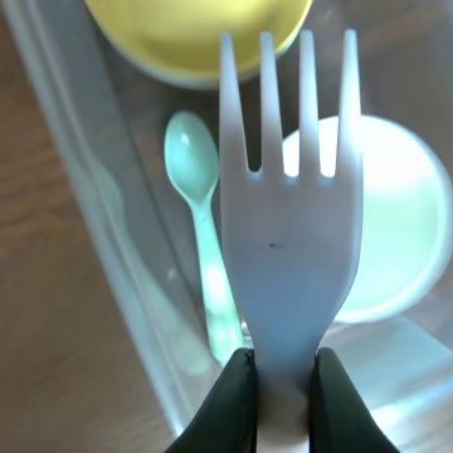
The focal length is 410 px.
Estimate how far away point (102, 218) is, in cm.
26.2
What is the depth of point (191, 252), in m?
0.270
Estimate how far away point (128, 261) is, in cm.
26.5
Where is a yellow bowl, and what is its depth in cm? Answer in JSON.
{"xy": [164, 32], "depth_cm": 22.1}
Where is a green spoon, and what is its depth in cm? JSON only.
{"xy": [191, 155], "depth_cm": 25.7}
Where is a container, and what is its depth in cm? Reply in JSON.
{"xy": [418, 356], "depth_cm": 29.6}
